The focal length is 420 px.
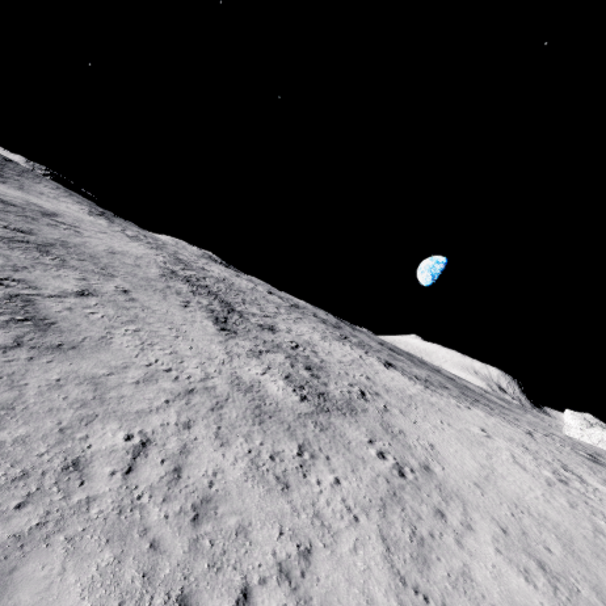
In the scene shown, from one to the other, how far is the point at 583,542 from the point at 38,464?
662 inches

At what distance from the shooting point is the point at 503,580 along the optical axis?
11.1 m

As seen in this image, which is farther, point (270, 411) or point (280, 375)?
point (280, 375)

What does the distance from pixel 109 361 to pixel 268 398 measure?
6149mm

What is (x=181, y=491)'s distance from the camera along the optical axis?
1058cm

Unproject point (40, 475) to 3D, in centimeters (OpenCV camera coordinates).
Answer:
(-534, 352, 961)

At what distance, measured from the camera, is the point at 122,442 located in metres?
11.6

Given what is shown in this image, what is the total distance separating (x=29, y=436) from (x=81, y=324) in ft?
27.1

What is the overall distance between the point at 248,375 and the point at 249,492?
8.76 meters

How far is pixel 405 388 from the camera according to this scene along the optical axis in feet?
102

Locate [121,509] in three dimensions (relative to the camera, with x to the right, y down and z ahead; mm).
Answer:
(-3651, 4212, 9437)

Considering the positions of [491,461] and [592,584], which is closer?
[592,584]

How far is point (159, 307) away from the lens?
2549 centimetres

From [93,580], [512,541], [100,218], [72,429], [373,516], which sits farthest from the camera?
[100,218]

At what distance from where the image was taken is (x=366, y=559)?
1038 centimetres

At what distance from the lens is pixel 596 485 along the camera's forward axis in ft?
69.6

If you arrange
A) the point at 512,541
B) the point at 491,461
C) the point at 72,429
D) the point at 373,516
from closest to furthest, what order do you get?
1. the point at 72,429
2. the point at 373,516
3. the point at 512,541
4. the point at 491,461

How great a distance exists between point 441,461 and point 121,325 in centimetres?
1518

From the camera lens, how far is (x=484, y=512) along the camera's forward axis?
14.5 meters

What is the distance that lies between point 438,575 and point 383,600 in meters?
2.10

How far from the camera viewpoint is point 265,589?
8.65 metres

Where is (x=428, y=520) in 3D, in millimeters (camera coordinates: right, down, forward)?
(3871, 6552, 12903)

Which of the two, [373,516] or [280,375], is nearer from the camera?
[373,516]
